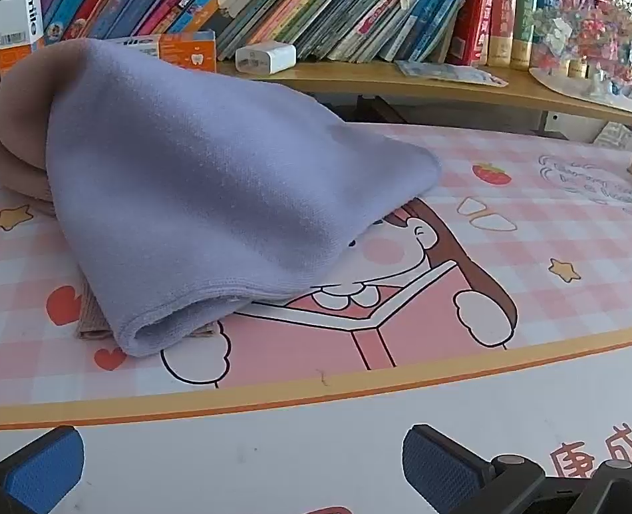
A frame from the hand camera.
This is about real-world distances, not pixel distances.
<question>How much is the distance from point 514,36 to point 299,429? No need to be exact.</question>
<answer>65 cm</answer>
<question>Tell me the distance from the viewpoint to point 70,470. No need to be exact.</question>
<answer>10 cm</answer>
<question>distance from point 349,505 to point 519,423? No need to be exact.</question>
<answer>10 cm</answer>
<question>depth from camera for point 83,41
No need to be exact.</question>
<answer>26 cm</answer>
